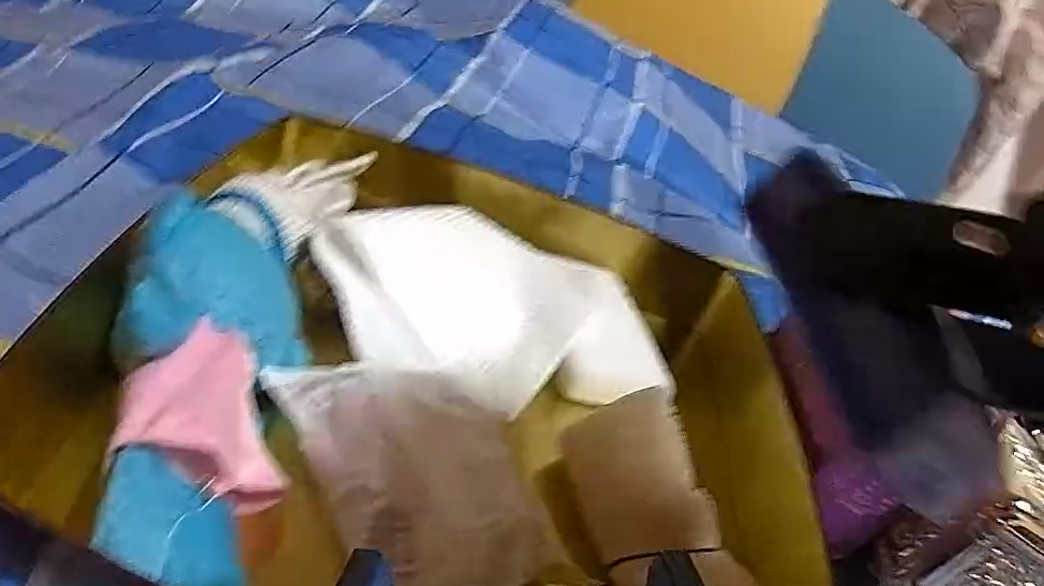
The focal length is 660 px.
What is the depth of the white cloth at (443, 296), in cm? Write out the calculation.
True size ≈ 17.8 cm
Edge pixels: (311, 245), (672, 384)
Apparent size = √((672 − 311)² + (384 − 245)²) = 387 px
Depth = focal length × true size ÷ apparent size = 660 × 17.8 ÷ 387 = 30.4 cm
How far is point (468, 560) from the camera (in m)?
0.192
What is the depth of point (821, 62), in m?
0.925
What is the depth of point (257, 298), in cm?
21.6
